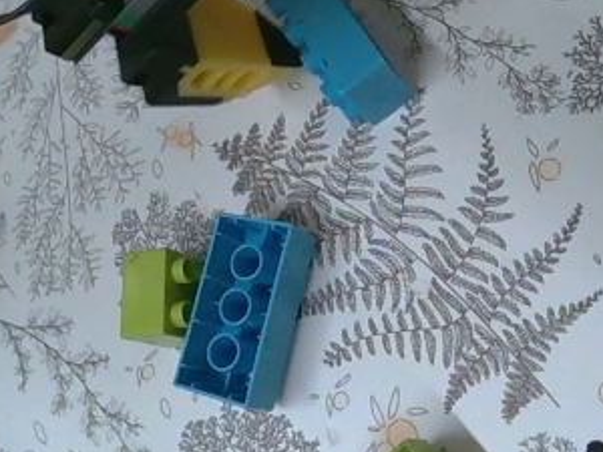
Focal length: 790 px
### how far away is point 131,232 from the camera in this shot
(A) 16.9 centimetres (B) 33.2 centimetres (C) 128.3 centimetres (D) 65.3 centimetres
B

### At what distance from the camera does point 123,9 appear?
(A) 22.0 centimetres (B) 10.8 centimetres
A

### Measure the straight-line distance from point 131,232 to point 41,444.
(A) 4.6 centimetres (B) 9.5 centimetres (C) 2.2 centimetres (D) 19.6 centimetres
B

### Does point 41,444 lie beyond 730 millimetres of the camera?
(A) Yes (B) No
B

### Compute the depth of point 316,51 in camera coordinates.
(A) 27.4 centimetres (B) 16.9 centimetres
A

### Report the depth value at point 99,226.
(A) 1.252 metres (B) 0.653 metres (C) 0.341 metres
C

